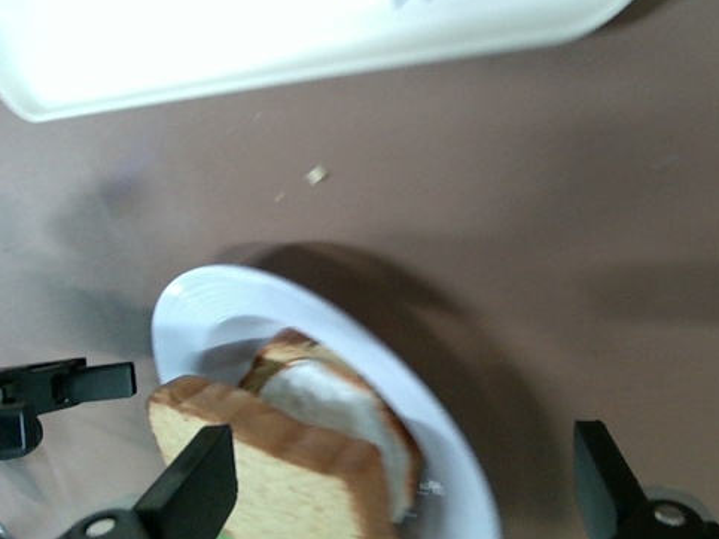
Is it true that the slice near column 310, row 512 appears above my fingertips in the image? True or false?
false
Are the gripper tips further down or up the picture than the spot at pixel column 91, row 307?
down
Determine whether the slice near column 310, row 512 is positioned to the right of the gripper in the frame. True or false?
false
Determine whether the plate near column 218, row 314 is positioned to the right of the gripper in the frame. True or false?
false
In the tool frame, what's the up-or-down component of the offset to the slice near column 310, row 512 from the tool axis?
down: 6.5 centimetres
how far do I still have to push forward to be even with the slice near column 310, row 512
5.9 centimetres
